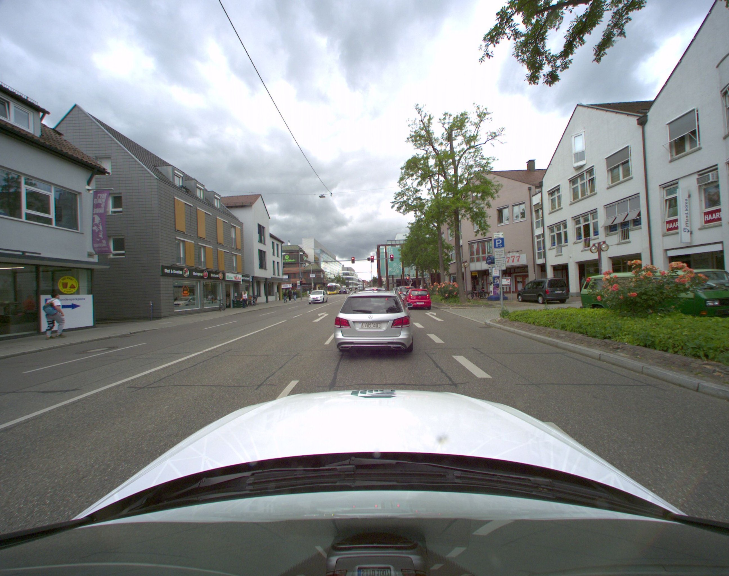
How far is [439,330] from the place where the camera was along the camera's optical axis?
383 inches

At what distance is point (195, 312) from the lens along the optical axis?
68.6 ft

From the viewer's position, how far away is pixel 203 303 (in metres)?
21.9

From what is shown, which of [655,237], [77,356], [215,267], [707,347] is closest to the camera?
[707,347]

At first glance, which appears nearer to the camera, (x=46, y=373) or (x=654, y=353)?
(x=654, y=353)

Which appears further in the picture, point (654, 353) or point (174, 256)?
point (174, 256)

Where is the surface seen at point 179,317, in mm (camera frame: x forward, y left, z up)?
(18588, 12949, -2104)

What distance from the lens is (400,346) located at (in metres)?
6.70

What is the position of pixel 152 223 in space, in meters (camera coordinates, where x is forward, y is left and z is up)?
(17.55, 13.98, 3.99)

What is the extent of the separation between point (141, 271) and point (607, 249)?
3045 centimetres

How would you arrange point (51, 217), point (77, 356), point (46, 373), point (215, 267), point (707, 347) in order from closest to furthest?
point (707, 347)
point (46, 373)
point (77, 356)
point (51, 217)
point (215, 267)

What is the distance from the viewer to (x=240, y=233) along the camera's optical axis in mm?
28805

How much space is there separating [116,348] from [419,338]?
29.3ft

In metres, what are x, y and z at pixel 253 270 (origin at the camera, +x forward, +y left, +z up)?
(31.81, 13.51, 1.86)

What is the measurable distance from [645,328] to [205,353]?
9802mm

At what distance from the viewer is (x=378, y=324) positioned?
19.2 feet

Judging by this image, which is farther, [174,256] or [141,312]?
[174,256]

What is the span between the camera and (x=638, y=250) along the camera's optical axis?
1812cm

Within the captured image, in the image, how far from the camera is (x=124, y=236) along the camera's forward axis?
17583 mm

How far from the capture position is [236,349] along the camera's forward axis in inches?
277

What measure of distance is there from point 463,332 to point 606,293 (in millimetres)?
3965

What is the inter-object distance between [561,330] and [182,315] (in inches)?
869

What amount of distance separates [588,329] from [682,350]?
6.62ft
